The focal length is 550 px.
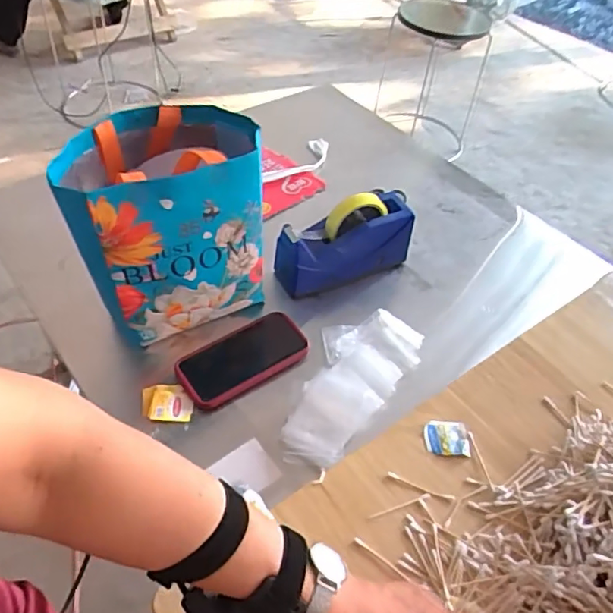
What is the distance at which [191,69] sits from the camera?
2.256 meters

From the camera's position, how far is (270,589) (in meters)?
0.360

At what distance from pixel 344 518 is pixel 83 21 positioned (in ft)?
8.633

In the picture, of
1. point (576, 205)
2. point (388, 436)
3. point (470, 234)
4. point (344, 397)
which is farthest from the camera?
point (576, 205)

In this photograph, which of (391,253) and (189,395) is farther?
(391,253)

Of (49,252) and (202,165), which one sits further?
(49,252)

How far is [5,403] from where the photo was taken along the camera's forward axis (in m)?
0.294

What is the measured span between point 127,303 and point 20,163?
1.368 meters

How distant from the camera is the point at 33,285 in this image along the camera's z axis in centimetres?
82.2

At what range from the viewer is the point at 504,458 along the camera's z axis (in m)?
0.609

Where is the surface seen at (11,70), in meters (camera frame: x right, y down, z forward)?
(-1.144, -0.912, 2.137)

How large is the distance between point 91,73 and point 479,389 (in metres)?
2.082

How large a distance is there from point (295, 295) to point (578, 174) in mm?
1655

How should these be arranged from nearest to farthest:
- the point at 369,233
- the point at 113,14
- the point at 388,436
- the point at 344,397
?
1. the point at 388,436
2. the point at 344,397
3. the point at 369,233
4. the point at 113,14

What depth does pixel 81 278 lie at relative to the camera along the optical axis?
0.829 meters

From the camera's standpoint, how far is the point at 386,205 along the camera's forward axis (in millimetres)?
829

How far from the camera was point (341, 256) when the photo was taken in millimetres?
803

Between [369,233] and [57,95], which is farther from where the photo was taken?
[57,95]

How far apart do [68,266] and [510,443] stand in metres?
0.660

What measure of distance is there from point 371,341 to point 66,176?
1.432 ft

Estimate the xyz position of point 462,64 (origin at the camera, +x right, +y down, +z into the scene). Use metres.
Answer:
(0.725, -1.123, 2.565)

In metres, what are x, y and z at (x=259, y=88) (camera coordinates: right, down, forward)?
(-0.197, -0.919, 2.327)

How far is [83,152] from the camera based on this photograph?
659 mm
